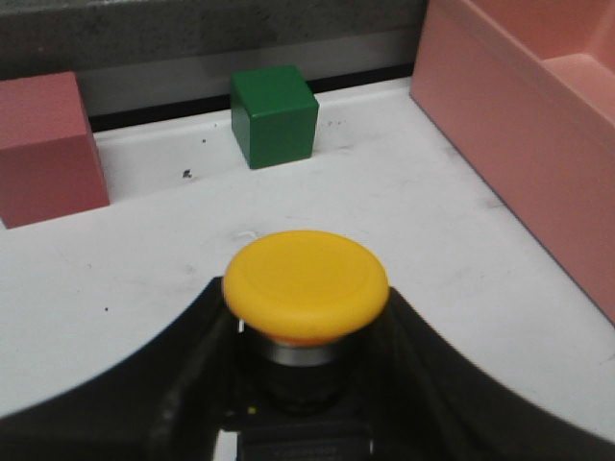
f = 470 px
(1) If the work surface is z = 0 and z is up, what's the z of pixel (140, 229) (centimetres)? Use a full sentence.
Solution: Pixel (140, 229) is 0.0 cm above the work surface.
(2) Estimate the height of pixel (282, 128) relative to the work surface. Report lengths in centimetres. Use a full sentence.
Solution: Pixel (282, 128) is 3.5 cm above the work surface.
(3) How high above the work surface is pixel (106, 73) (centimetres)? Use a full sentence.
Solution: Measured up from the work surface, pixel (106, 73) is at 4.7 cm.
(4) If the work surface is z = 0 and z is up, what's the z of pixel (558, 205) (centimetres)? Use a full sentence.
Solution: Measured up from the work surface, pixel (558, 205) is at 4.0 cm.
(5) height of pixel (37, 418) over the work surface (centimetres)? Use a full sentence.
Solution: Relative to the work surface, the height of pixel (37, 418) is 17.9 cm.
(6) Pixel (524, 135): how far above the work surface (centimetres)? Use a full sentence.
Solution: Pixel (524, 135) is 6.0 cm above the work surface.
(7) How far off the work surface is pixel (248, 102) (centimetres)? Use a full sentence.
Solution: Pixel (248, 102) is 4.9 cm above the work surface.
